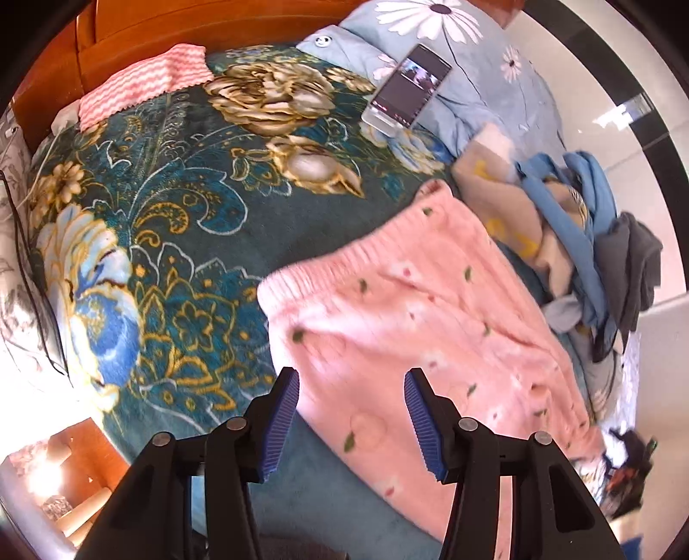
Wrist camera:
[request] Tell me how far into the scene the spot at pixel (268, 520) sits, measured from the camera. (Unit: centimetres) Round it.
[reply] Roughly 17 centimetres.
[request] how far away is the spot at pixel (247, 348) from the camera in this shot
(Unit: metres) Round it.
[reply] Roughly 0.21 metres.
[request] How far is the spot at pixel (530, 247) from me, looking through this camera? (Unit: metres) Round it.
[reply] Roughly 0.34 metres.
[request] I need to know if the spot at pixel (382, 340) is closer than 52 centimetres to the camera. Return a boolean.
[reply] True
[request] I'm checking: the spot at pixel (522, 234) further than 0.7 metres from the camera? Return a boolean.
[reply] False
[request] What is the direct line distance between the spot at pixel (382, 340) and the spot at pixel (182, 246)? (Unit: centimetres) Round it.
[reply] Roughly 20 centimetres.
